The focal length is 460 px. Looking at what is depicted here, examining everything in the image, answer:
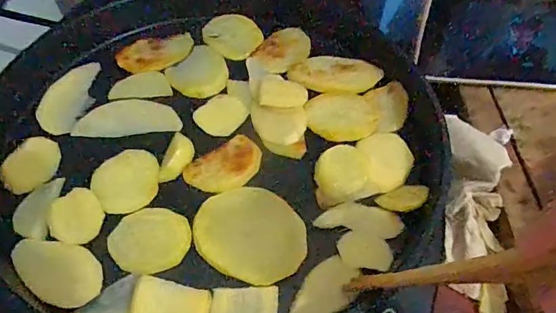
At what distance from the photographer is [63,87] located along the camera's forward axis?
0.36 meters

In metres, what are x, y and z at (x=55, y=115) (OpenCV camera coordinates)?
(-0.168, -0.031, 0.343)

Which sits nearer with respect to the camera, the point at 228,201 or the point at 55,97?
the point at 228,201

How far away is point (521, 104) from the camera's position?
38.2 cm

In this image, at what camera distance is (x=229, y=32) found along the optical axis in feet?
1.36

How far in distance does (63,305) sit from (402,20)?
36.3cm

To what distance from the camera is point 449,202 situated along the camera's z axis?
0.33 m

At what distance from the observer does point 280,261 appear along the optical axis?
281 millimetres

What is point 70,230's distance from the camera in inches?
11.14

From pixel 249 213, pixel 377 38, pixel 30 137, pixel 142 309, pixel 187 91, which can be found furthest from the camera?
pixel 377 38

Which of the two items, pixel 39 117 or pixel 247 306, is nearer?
pixel 247 306

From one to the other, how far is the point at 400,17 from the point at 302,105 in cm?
15.5

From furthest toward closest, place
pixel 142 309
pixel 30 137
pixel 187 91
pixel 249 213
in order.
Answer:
pixel 187 91 > pixel 30 137 > pixel 249 213 > pixel 142 309

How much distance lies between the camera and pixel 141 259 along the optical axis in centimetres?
27.8

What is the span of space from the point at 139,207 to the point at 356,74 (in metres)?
0.20

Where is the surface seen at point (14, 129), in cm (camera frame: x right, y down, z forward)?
(-18.7, -1.9, 32.5)

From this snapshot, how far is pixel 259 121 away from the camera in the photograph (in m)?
0.34

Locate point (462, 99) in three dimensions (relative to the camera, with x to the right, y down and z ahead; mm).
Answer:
(155, -48, 384)

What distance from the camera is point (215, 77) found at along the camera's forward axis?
37.4cm

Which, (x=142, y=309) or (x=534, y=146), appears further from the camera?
(x=534, y=146)

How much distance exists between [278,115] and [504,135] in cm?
18.2

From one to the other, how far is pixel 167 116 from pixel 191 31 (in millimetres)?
108

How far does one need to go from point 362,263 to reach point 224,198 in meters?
0.10
